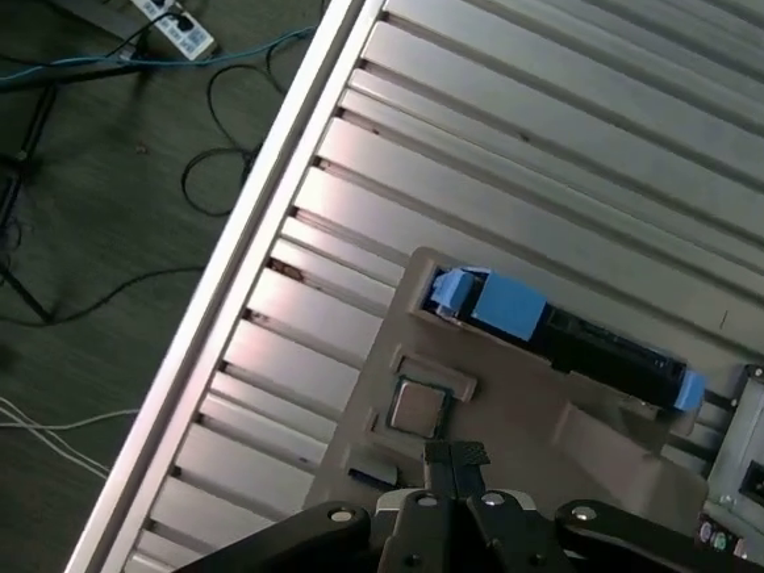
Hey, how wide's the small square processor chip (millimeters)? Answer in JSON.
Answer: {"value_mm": 33}
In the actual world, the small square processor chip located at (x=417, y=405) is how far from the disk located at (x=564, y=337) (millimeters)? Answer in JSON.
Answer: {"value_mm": 158}
